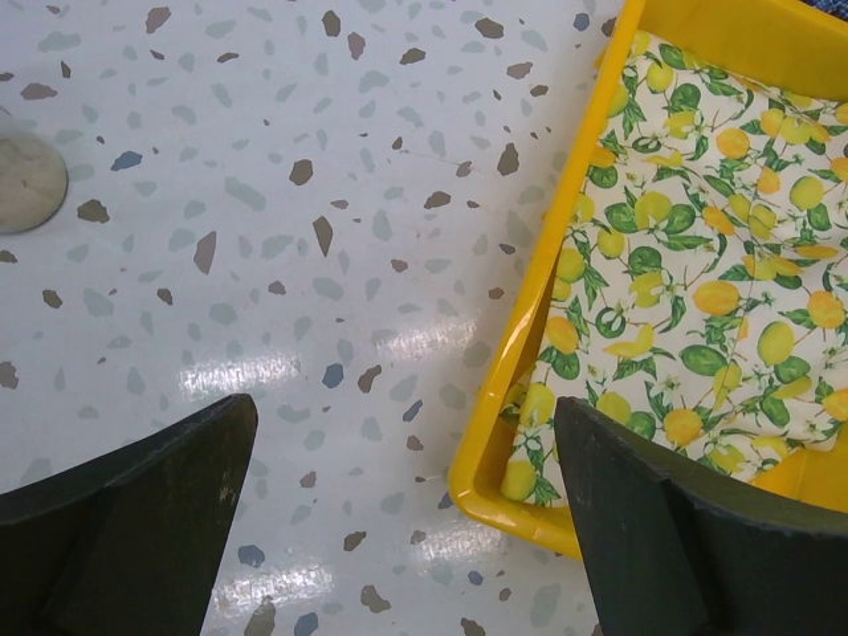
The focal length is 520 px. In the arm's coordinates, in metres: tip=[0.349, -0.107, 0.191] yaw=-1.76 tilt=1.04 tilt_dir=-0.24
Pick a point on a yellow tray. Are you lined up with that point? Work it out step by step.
Yellow tray: pixel (782, 43)
Going straight down, the gripper lands at: (391, 415)
Gap right in the image ≈ 0.261 m
Gap up in the image ≈ 0.249 m
Image right, in the arm's axes = (cos(yaw), sin(yaw)) = (cos(-1.76), sin(-1.76)) = (-0.188, -0.982)
Image up, in the arm's axes = (-sin(yaw), cos(yaw)) = (0.982, -0.188)
Move = gap right × image right + gap up × image up = 0.261 × (-0.188, -0.982) + 0.249 × (0.982, -0.188) = (0.195, -0.303) m
Target = tip + move = (0.349, -0.107) + (0.195, -0.303) = (0.544, -0.410) m
Length of the move = √(0.195² + (-0.303)²) = 0.360 m
Lined up (within 0.02 m)? 0.360 ≥ 0.02, so no
